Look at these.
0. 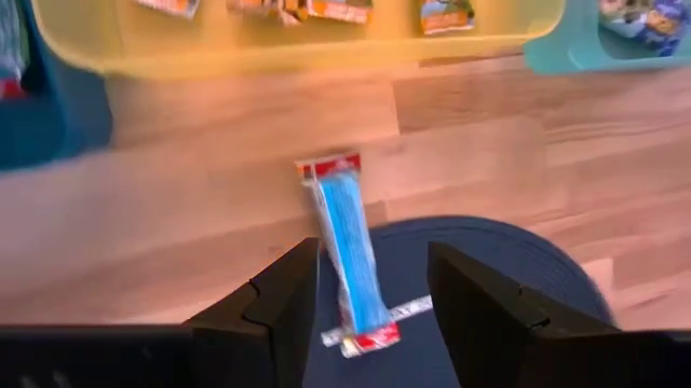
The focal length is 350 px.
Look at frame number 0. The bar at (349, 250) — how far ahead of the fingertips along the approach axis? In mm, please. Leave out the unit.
107

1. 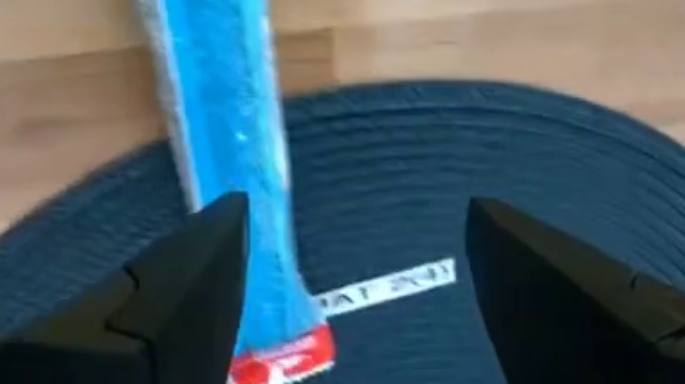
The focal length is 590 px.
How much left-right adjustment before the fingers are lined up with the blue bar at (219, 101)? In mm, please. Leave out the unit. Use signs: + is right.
-34

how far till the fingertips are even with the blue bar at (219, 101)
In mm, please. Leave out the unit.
38

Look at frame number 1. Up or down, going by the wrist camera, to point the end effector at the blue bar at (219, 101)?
up

